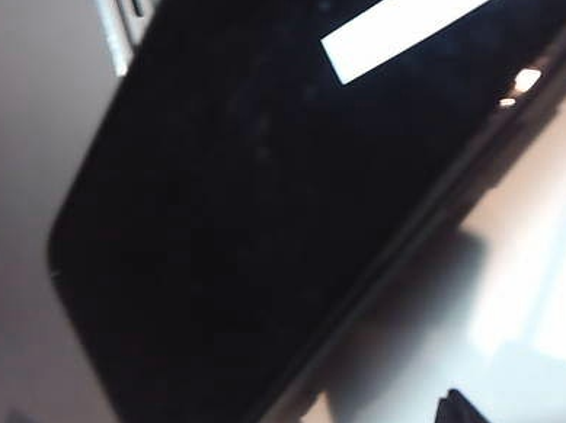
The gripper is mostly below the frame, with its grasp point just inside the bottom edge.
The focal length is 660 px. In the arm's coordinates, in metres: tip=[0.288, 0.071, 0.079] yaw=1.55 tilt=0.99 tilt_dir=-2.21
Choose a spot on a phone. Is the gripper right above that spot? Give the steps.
Phone: at (377, 101)
Going straight down, the gripper lands at: (413, 351)
Error right in the image: about 0.009 m (measured in the arm's xy plane; from this camera angle, the point appears left of the landing spot)
Error up in the image: about 0.045 m
Image right, in the arm's axes = (cos(yaw), sin(yaw)) = (cos(1.55), sin(1.55)) = (0.021, 1.000)
Image up, in the arm's axes = (-sin(yaw), cos(yaw)) = (-1.000, 0.021)
Move = error right * image right + error up * image up = 0.009 * (0.021, 1.000) + 0.045 * (-1.000, 0.021) = (-0.045, 0.010) m
Goal = tip + move = (0.288, 0.071) + (-0.045, 0.010) = (0.243, 0.081) m
Distance to move = sqrt((-0.045)^2 + 0.010^2) = 0.046 m
Lined up (within 0.02 m)? 0.046 >= 0.02, so no
